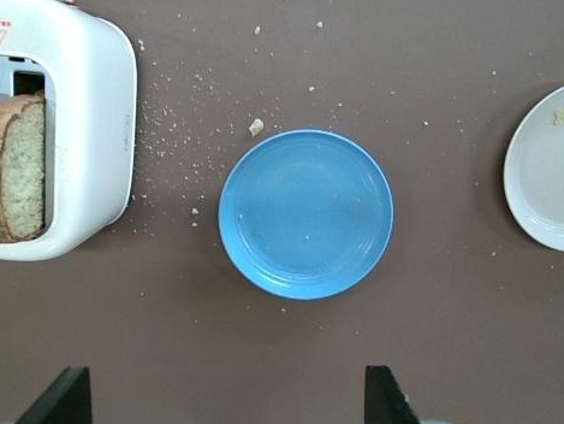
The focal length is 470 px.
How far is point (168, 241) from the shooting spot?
1.822ft

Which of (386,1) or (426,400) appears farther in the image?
(426,400)

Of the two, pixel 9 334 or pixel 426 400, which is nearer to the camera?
pixel 9 334

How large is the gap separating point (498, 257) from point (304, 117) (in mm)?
289

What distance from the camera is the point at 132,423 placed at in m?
0.612

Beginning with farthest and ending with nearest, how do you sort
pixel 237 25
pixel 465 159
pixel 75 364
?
1. pixel 75 364
2. pixel 465 159
3. pixel 237 25

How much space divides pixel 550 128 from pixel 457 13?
0.165 metres

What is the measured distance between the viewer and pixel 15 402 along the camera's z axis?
0.599m

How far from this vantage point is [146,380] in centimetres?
59.8

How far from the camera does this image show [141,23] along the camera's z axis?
0.497 meters

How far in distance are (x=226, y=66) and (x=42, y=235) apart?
0.860 feet

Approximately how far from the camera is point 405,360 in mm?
605

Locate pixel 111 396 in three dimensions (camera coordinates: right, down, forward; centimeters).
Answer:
(-22.4, 24.1, 60.2)

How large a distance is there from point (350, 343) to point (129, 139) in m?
0.365

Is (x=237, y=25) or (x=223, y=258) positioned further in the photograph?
(x=223, y=258)

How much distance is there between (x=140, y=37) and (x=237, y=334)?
0.369 meters

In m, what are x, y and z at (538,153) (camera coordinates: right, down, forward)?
(0.288, -0.066, 0.535)

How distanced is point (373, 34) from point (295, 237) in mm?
244

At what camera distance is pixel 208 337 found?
587 mm

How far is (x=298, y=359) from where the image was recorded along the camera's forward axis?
0.598m

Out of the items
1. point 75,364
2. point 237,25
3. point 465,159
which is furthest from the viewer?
point 75,364

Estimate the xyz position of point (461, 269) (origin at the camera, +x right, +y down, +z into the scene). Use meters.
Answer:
(0.217, 0.069, 0.577)

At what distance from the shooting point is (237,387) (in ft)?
1.984
